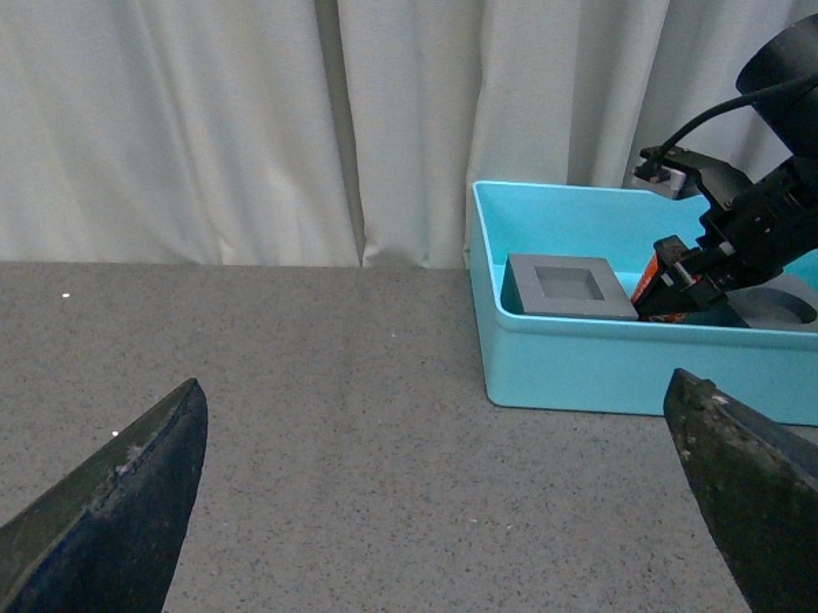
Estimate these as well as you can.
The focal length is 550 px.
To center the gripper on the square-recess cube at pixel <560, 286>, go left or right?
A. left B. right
B.
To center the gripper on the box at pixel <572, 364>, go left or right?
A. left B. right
B.
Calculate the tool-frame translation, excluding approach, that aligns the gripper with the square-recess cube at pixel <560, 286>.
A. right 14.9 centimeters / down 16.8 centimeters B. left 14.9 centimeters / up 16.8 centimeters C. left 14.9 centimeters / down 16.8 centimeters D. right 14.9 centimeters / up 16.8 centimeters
A.
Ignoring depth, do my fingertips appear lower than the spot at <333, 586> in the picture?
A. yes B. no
B.
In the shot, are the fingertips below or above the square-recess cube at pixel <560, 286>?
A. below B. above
A.
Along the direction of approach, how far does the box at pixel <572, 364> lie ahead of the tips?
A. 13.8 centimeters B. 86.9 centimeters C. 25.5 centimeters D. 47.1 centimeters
C.
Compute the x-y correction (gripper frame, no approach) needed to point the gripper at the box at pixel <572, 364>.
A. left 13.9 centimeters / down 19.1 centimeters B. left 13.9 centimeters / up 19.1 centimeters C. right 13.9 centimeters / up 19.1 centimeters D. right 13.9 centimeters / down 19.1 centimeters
D.
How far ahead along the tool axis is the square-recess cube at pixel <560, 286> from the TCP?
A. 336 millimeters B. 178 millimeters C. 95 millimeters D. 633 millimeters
A.
